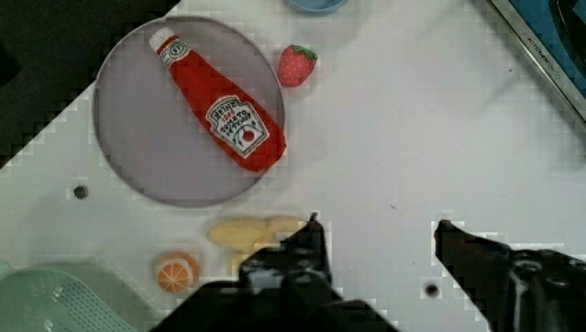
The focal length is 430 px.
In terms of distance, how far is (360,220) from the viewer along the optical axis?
56.8 cm

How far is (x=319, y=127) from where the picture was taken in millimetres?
574

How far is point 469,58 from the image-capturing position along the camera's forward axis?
0.582 meters

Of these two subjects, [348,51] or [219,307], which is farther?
[348,51]

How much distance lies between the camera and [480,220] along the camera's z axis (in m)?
0.572

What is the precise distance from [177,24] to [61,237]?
1.037ft

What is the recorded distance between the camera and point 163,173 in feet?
1.837

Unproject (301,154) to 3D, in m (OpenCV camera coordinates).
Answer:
(0.003, -0.010, 0.571)

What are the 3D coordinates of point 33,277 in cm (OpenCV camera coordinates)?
(-31.9, 13.9, 51.3)

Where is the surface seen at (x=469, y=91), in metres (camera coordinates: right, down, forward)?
(0.230, -0.094, 0.581)

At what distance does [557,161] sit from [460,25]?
225mm

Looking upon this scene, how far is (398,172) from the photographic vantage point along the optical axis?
1.880 ft

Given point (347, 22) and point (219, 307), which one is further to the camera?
point (347, 22)

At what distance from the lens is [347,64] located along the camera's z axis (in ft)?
1.902

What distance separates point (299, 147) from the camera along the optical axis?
22.51 inches

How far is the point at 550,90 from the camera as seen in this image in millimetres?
581

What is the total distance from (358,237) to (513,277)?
448mm

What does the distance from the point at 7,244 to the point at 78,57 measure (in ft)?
2.712

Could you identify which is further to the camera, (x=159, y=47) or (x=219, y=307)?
(x=159, y=47)

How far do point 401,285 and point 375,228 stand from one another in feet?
0.267

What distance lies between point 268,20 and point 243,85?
9.8cm
